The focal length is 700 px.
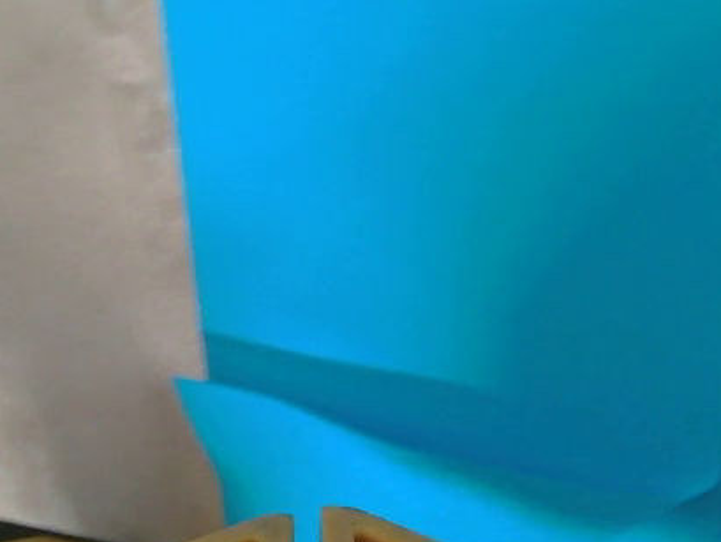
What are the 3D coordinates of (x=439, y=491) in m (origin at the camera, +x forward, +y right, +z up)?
(0.118, 0.013, -0.037)

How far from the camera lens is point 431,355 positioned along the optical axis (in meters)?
0.114

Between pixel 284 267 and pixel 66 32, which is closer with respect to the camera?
pixel 284 267

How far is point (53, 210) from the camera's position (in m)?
0.173

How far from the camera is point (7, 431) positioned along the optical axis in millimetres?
219

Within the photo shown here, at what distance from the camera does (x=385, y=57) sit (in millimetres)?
108

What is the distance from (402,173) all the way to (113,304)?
9.0 cm

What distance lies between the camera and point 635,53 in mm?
87

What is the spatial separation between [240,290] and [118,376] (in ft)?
0.181

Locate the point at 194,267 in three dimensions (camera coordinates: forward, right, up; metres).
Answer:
(0.145, -0.035, 0.001)

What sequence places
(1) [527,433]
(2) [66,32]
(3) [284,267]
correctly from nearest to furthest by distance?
(1) [527,433] < (3) [284,267] < (2) [66,32]

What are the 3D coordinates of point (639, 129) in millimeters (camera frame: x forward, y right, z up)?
(89, 34, 17)

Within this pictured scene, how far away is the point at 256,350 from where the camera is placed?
138 mm

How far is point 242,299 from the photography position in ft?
0.453

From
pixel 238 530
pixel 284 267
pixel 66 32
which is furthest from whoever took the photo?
pixel 66 32

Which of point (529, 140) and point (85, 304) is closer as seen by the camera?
point (529, 140)

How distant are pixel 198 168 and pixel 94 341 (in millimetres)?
65

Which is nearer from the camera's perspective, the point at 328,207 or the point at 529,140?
the point at 529,140

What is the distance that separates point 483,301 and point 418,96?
0.106 ft

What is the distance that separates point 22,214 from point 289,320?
99mm

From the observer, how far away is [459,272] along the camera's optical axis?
0.108m

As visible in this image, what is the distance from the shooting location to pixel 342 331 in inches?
4.88

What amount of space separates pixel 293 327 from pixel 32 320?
0.337 ft
